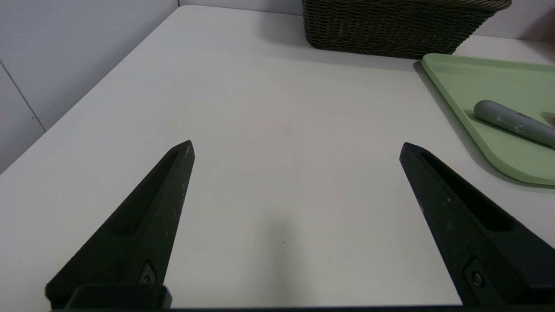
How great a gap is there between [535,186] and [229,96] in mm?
313

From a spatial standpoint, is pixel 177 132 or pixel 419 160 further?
pixel 177 132

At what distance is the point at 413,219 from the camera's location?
0.709 feet

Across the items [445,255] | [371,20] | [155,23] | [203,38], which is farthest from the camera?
[155,23]

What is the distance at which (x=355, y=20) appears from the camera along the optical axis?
39.3 cm

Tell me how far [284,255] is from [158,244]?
4.67 inches

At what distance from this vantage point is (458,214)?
84mm

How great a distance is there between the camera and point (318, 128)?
292mm

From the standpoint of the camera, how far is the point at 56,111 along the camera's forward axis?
286 mm

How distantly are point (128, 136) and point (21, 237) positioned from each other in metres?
0.111

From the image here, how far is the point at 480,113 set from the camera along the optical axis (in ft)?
1.034

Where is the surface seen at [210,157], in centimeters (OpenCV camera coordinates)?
(-5.9, -0.1, 24.9)

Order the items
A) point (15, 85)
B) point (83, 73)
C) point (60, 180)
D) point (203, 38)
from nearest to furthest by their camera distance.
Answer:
1. point (60, 180)
2. point (15, 85)
3. point (83, 73)
4. point (203, 38)

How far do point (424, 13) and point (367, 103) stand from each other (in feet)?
0.544

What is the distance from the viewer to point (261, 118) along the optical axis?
0.297 metres

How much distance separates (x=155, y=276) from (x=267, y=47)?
1.341 ft

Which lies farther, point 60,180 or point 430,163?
point 60,180

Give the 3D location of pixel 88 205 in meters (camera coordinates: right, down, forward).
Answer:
(-0.138, 0.035, 0.203)

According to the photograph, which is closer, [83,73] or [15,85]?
[15,85]

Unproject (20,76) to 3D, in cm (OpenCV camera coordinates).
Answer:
(-22.8, -7.2, 24.6)

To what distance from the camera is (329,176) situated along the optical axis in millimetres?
243

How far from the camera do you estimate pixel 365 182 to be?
0.241m

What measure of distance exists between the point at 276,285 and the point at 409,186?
142mm
